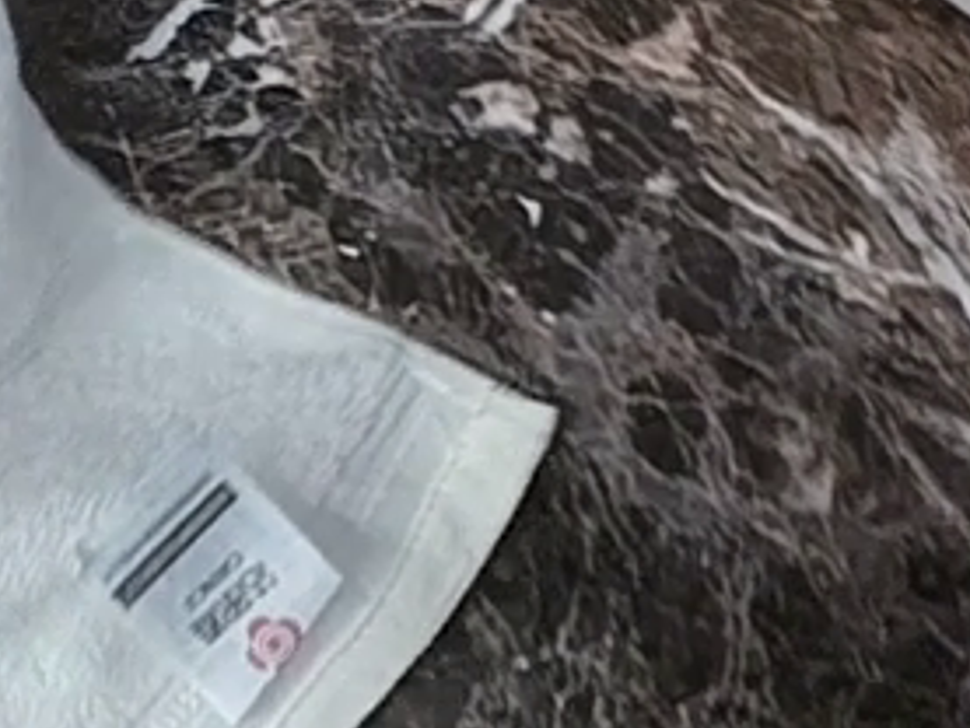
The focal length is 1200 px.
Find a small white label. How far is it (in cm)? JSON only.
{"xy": [222, 582], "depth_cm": 19.7}
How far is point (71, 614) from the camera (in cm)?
19.6
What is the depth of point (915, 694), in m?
0.190
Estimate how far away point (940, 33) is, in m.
0.212
